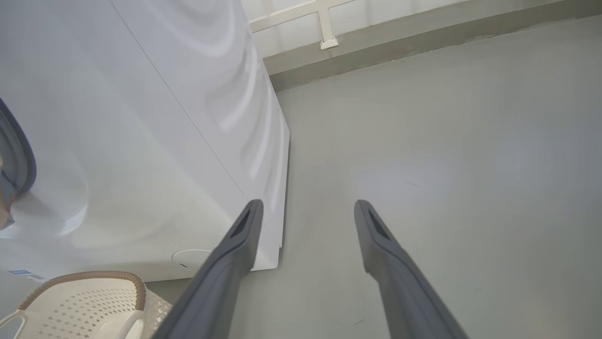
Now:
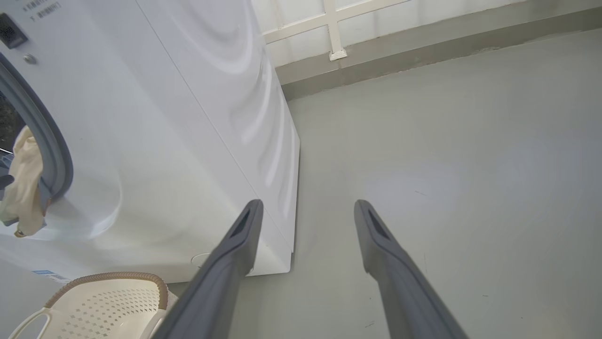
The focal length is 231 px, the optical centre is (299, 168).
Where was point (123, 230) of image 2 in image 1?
[96, 228]
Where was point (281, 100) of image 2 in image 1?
[269, 90]
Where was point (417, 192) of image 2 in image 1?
[409, 184]
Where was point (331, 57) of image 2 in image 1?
[322, 46]
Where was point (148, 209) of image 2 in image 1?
[119, 204]
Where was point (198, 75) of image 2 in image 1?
[167, 55]
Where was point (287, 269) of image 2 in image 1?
[274, 265]
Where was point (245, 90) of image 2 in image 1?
[226, 75]
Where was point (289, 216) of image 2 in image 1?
[277, 210]
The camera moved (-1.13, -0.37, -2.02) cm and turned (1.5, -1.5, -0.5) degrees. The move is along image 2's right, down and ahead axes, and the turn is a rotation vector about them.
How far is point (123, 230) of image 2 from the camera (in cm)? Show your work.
Match in image 1: (96, 228)
Lens distortion: too large to triangulate
Depth ≈ 31.6 cm
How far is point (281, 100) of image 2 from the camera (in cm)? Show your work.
Match in image 1: (269, 90)
Lens distortion: small
Without the rotation = (269, 90) rotated by (-1.5, 1.5, 0.5) degrees = (276, 97)
Parallax in x = 276 - 281 = -5 px, too small to triangulate
Depth ≈ 53.5 cm
